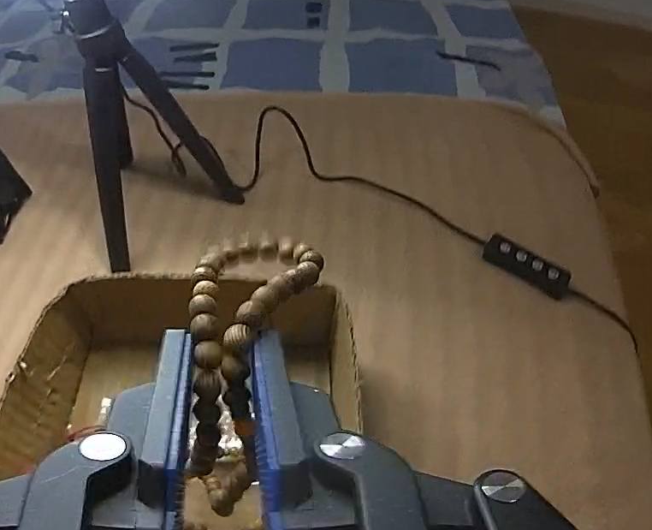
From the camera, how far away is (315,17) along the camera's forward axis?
2.130 ft

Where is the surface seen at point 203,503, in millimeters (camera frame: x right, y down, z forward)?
(-60, 128, 256)

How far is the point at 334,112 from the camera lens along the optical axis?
486 millimetres

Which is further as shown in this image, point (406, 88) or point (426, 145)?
point (406, 88)

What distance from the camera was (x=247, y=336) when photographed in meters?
0.11

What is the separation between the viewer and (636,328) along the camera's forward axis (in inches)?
28.78

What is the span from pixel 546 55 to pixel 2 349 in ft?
4.50

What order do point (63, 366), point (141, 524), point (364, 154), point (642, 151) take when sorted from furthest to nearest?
point (642, 151), point (364, 154), point (63, 366), point (141, 524)

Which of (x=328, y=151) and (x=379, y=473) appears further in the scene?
(x=328, y=151)

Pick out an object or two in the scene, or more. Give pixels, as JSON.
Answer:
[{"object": "wooden bead strand", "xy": [211, 378]}]

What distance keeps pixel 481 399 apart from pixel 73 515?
283 millimetres

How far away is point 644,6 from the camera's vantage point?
1.33 m

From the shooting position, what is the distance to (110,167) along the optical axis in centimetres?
32.0

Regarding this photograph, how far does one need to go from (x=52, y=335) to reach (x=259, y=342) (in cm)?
20.8

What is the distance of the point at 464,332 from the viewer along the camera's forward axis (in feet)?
1.11

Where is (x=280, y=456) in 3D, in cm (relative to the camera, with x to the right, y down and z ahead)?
(-0.6, 3.0, 7.8)

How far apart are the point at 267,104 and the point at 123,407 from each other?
1.453 ft

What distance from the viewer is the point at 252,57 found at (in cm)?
57.5
